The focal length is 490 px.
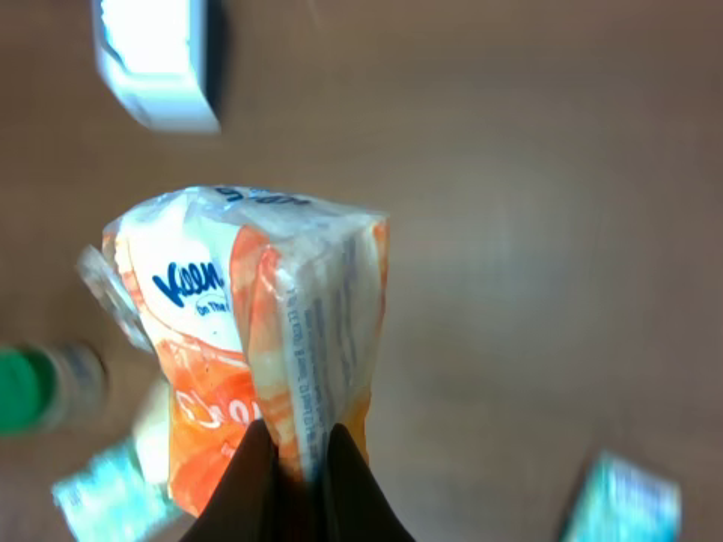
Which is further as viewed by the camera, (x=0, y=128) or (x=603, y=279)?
(x=0, y=128)

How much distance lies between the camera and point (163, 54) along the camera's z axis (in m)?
0.381

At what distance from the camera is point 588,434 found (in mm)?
364

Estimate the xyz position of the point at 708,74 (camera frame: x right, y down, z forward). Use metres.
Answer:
(0.251, -0.143, 0.378)

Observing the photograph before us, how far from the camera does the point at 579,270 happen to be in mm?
377

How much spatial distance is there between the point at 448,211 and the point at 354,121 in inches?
4.40

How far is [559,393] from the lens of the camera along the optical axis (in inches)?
14.55

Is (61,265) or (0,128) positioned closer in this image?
(61,265)

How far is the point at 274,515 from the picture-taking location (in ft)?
0.201

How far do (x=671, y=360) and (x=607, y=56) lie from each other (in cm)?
23.1

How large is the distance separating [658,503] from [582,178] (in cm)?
23.0

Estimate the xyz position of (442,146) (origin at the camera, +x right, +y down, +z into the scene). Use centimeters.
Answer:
(6.4, -10.1, 40.4)

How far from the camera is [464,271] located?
1.280 feet

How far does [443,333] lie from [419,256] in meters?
0.063

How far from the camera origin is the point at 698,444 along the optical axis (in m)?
0.353

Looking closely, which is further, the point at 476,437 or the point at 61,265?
the point at 61,265

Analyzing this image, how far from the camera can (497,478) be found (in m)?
0.370
